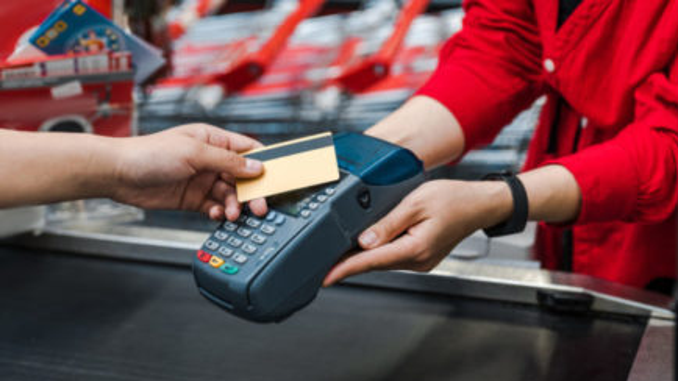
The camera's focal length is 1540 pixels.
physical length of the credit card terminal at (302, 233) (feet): 0.6
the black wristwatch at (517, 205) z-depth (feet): 4.2
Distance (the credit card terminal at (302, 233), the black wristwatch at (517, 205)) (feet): 0.7
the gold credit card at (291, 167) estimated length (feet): 0.3
